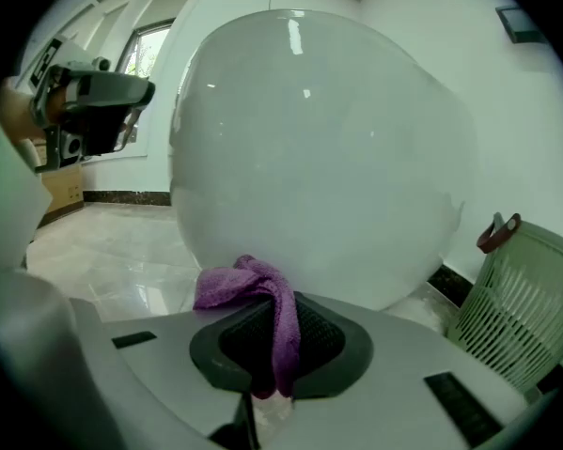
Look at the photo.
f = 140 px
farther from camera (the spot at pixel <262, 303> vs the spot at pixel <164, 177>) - the spot at pixel <164, 177>
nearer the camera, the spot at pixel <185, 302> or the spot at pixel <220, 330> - the spot at pixel <220, 330>
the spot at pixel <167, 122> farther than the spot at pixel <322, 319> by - 0.565 m
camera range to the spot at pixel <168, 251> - 0.388 m
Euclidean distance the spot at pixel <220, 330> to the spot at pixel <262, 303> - 0.038 m
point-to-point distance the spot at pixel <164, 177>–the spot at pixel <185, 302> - 0.869 m
